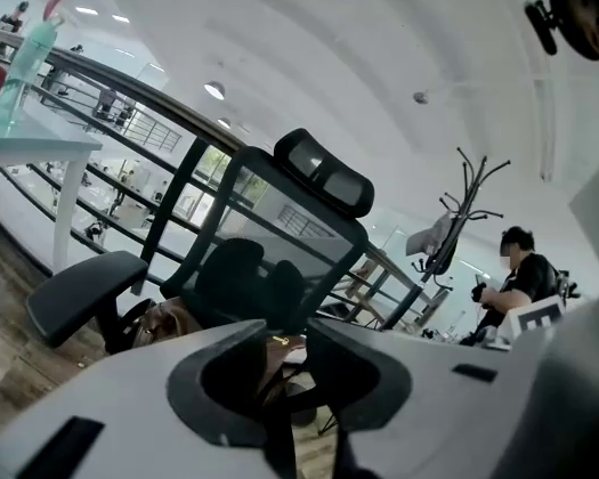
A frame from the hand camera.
Pixel 267,90 vs pixel 268,277: is the first one farther from the camera? Return a boolean.

true

From where this photo was taken, how far away is pixel 367,173?

391.8 cm

Camera-to-pixel 272,167 range?

47.5 cm

Which has more distance from the camera: pixel 128,264 or pixel 232,274?

pixel 232,274

Is pixel 256,264 less than 20 cm out from the lens? Return a boolean.

false

I need the actual distance from pixel 232,274 to pixel 367,173, not the on-screen one.

428.5 cm

